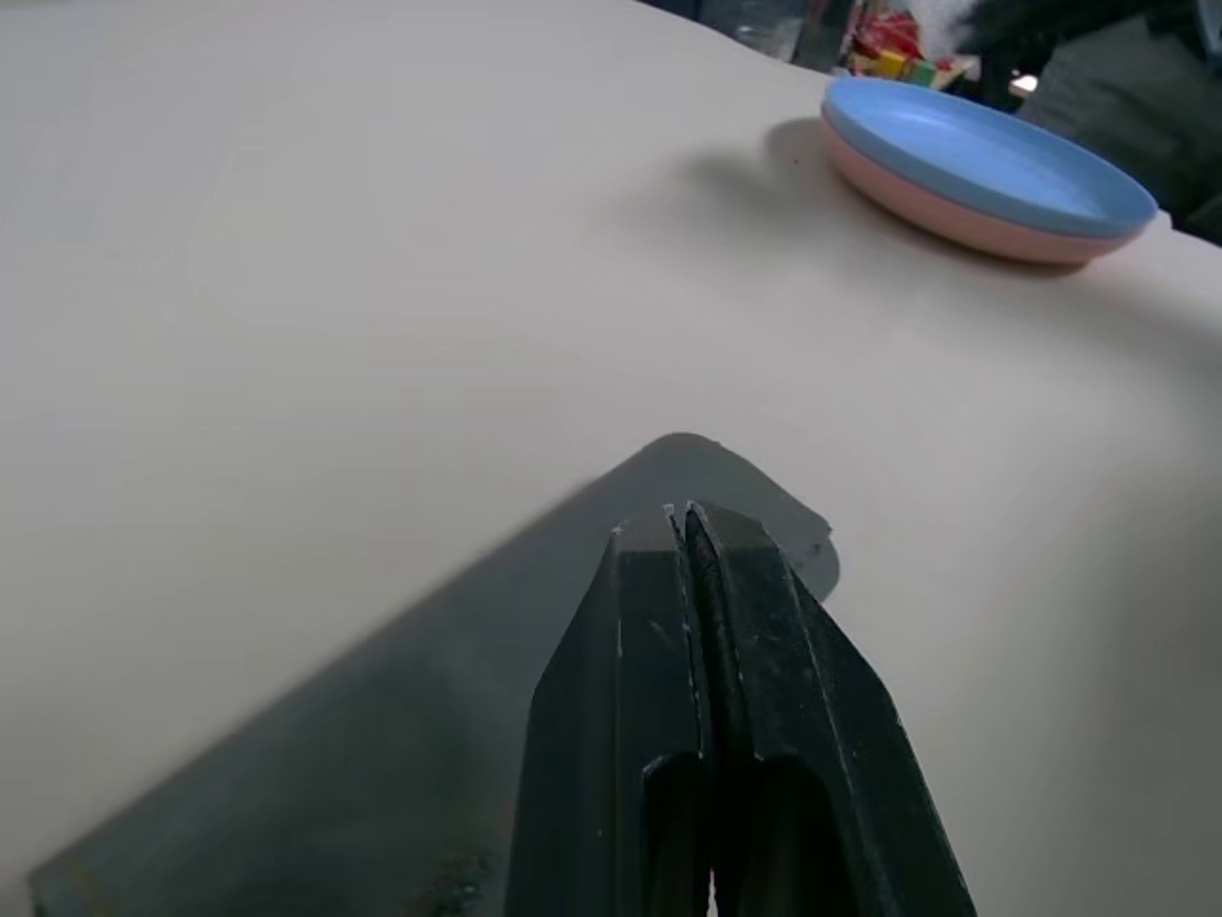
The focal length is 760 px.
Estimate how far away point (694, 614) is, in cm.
7.3
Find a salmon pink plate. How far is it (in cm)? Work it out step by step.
Position in the image: (955, 209)
Edge pixels: (830, 161), (1103, 255)
Span in pixels = √((1103 - 830)² + (255 - 161)²) = 289 px
Actual span ≈ 14.1 cm
Depth = focal length × actual span / span in pixels = 760 × 14.1 / 289 = 37.1 cm
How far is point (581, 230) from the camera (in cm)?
31.5
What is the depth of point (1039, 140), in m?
0.46
